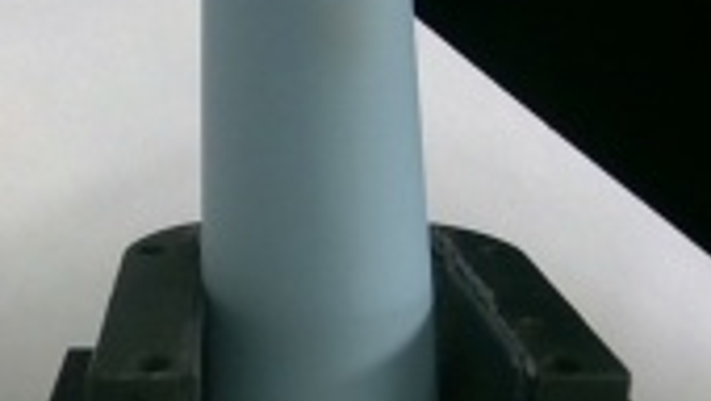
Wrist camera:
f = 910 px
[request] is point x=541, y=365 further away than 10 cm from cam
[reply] no
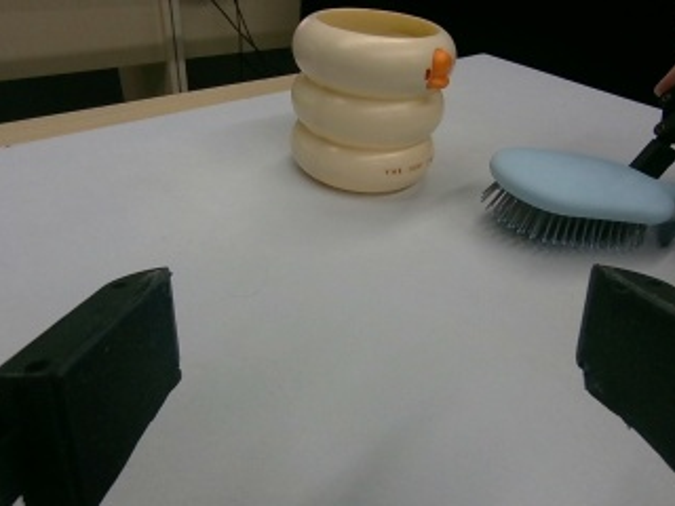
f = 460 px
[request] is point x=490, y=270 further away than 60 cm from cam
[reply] no
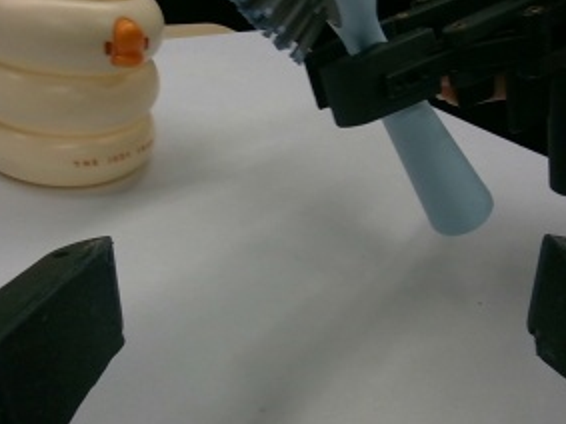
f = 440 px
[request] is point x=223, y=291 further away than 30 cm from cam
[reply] no
